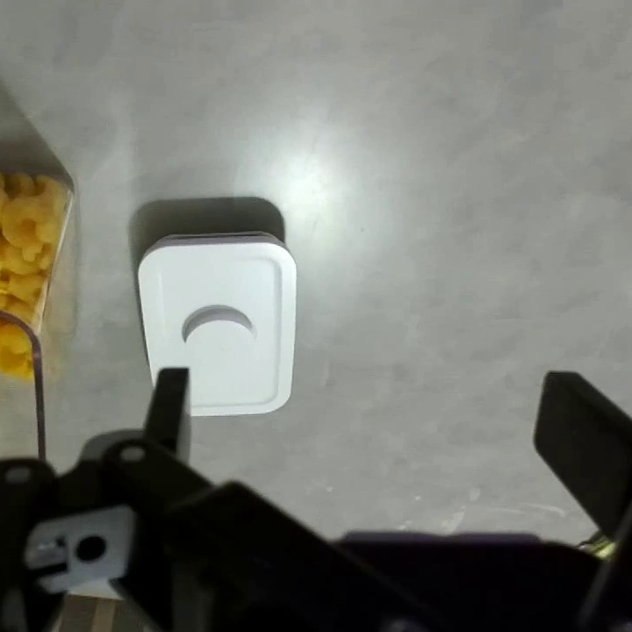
Input: Hit the white lid from its left side, as seen in the image: would it move toward the picture's middle?
Output: yes
Input: With 12 o'clock as straight ahead, which is closer to the direction of the white lid for a viewer at the camera looking where it looks: 3 o'clock or 9 o'clock?
Output: 9 o'clock
